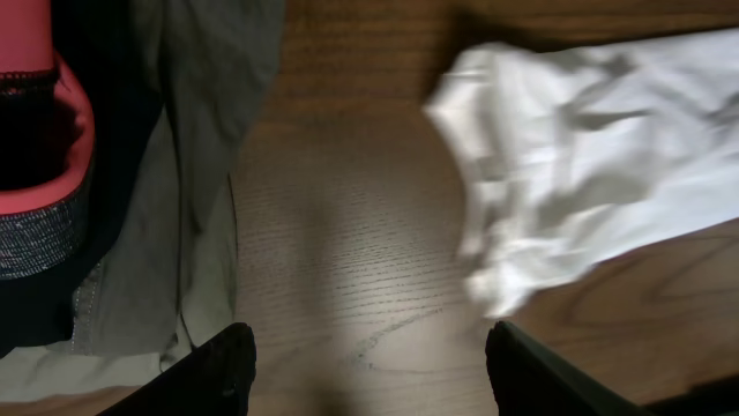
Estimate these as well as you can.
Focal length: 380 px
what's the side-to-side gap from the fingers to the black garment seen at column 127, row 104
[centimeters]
left: 11.4 cm
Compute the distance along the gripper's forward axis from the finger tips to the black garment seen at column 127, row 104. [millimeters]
107 mm
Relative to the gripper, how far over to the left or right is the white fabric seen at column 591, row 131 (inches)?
right: 7.1 in
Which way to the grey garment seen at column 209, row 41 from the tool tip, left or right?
left
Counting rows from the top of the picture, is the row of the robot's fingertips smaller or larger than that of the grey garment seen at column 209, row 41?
larger
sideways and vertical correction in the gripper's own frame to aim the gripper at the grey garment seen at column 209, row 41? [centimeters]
left: 9.7 cm, up: 6.4 cm
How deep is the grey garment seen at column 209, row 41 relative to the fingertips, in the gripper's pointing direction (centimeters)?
17.3 cm
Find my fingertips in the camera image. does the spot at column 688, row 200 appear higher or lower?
higher
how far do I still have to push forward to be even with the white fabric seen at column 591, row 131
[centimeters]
23.2 cm
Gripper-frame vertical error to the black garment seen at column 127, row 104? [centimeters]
up: 3.9 cm
